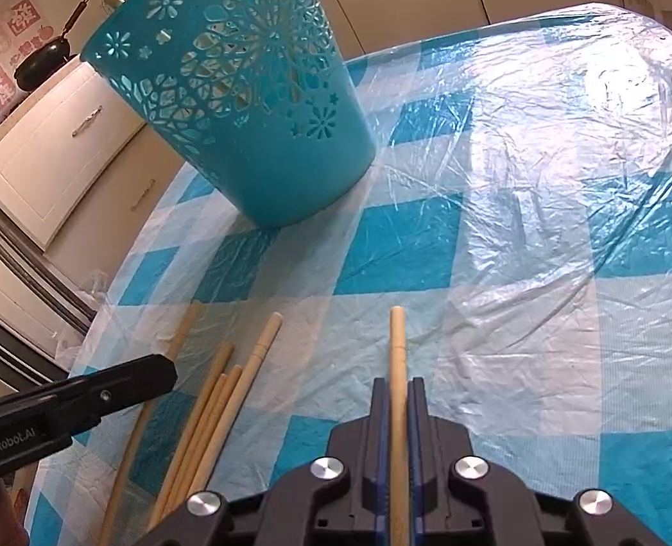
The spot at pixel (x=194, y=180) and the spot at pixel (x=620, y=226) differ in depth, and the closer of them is the spot at pixel (x=620, y=226).
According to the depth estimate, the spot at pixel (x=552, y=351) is 11 centimeters from the camera.
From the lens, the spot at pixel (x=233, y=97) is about 17 centimeters away.
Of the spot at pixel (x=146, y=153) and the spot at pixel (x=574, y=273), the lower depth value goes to the spot at pixel (x=574, y=273).
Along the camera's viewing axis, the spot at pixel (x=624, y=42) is 20 centimeters out.
